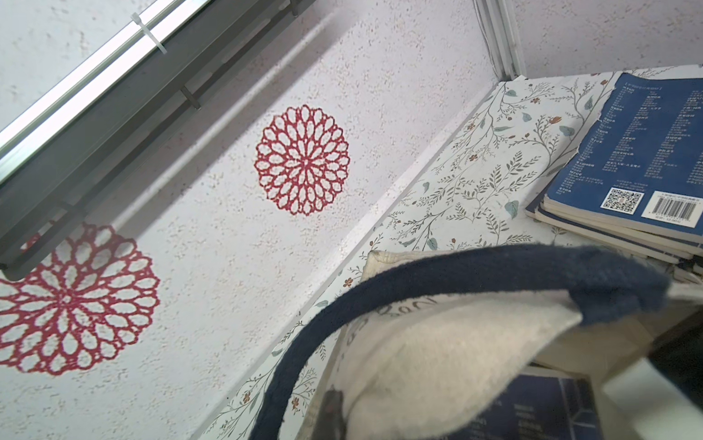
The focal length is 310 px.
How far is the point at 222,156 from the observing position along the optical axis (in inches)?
17.64

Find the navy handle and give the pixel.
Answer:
[413, 279]

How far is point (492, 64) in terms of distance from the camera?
2.123 feet

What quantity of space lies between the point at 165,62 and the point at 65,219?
185mm

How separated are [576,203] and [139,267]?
0.552 meters

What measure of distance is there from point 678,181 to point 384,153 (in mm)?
394

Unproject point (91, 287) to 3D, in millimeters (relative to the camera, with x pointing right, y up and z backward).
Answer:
(-351, -86, -416)

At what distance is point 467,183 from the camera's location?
20.00 inches

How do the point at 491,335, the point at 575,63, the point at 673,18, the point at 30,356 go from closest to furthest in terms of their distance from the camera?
the point at 491,335
the point at 30,356
the point at 673,18
the point at 575,63

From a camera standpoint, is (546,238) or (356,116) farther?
(356,116)

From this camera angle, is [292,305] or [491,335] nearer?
[491,335]

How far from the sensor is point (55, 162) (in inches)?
12.92

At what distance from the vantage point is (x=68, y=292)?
40.5 cm

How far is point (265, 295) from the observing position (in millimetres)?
540

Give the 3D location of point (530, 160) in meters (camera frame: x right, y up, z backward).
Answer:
(0.267, 0.082, -0.455)

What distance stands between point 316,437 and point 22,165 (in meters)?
0.438

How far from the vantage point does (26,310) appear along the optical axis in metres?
0.388

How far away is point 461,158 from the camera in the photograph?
0.559 meters
